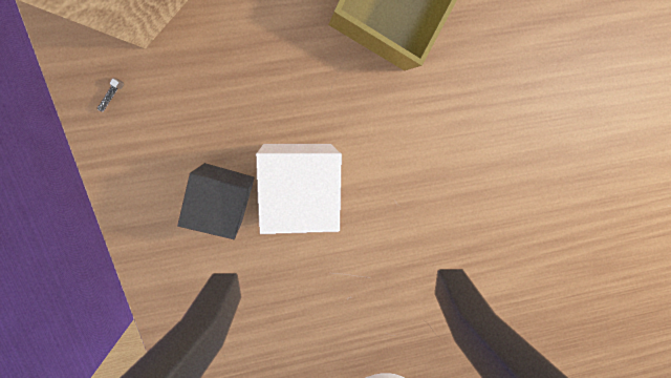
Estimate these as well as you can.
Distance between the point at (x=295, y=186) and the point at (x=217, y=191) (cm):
6 cm
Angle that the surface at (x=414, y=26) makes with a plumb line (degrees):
90°
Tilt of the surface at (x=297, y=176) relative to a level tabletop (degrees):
0°
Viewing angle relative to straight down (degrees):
17°
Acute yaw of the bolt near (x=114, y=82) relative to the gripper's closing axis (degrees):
51°
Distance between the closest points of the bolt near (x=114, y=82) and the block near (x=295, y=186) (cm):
11 cm
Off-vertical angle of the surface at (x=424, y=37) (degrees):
1°
